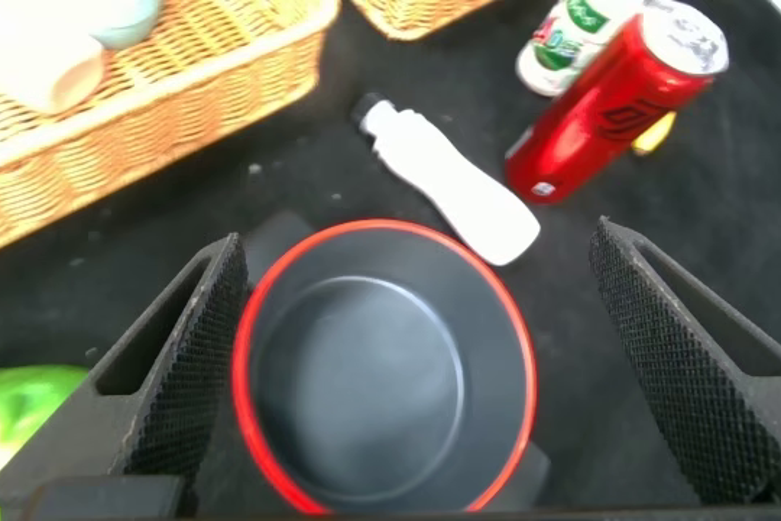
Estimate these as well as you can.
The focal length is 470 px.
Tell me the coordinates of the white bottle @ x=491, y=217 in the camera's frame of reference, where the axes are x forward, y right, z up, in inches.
(12.2, 2.9, 1.1)
